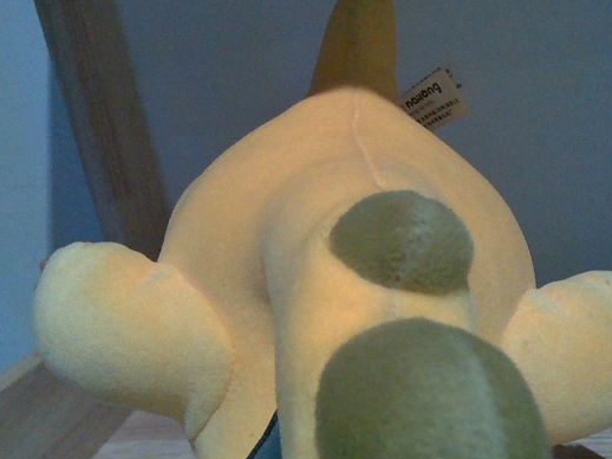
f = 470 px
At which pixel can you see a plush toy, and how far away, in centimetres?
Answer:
(370, 329), 6.3 centimetres
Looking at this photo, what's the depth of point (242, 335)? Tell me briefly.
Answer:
Its depth is about 11.8 centimetres.
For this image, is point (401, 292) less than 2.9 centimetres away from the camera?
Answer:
no
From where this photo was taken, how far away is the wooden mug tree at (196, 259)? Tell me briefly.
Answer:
No wooden mug tree in view, so I can't say.
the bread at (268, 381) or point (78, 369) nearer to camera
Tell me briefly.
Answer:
I can't find the bread in this picture.
